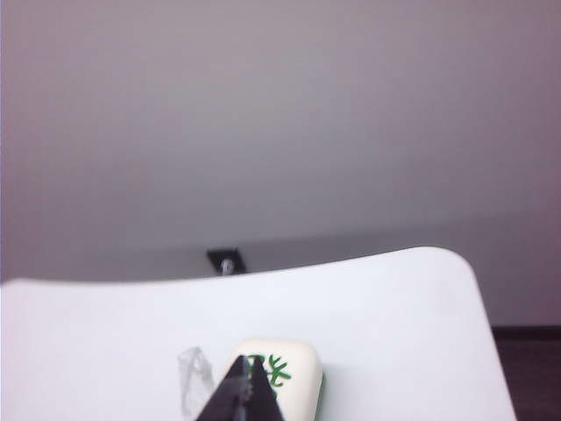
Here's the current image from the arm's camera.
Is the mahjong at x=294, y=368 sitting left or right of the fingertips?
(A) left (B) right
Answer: (B) right
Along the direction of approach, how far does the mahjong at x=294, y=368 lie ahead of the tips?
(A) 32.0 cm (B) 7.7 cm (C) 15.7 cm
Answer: (C) 15.7 cm
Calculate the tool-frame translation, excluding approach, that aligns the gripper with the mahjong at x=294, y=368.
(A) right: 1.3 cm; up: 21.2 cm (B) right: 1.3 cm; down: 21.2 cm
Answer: (B) right: 1.3 cm; down: 21.2 cm
